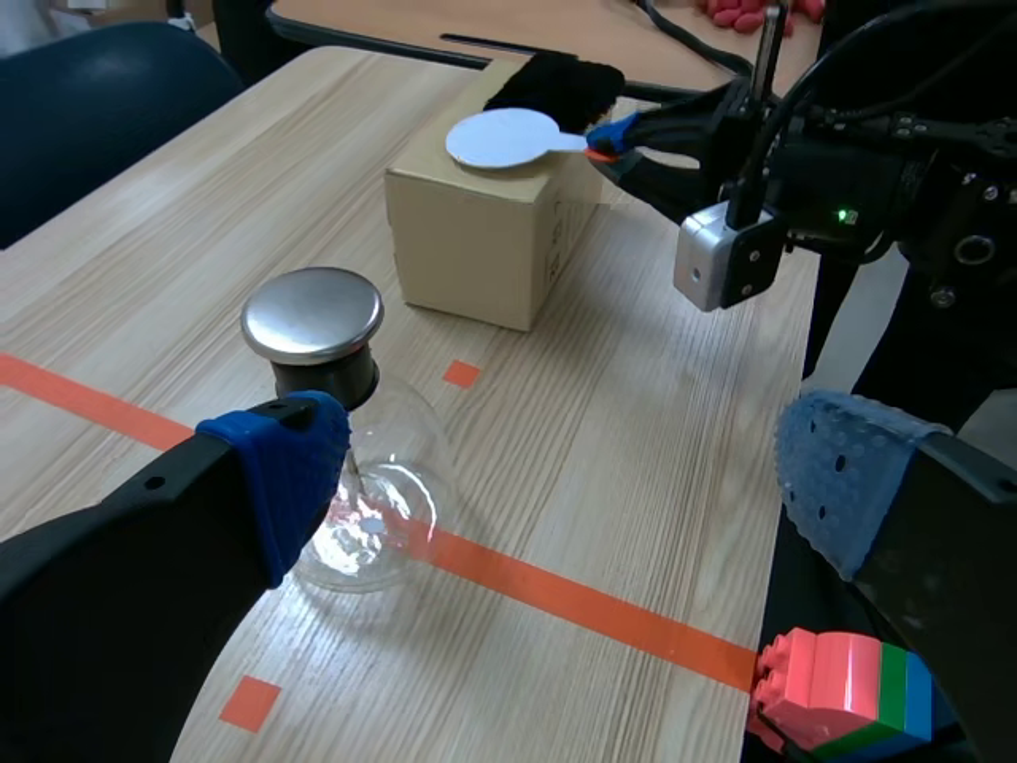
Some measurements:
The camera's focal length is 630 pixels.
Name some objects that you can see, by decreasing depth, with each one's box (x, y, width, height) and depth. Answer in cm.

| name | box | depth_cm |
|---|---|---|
| red fruit | [733, 11, 31, 22] | 77.2 |
| dark blue chair | [0, 22, 243, 226] | 55.2 |
| black cloth | [485, 52, 140, 82] | 41.4 |
| cardboard box | [385, 62, 217, 269] | 38.1 |
| colorful toy block | [747, 629, 186, 134] | 24.1 |
| glass bottle | [242, 267, 214, 324] | 21.4 |

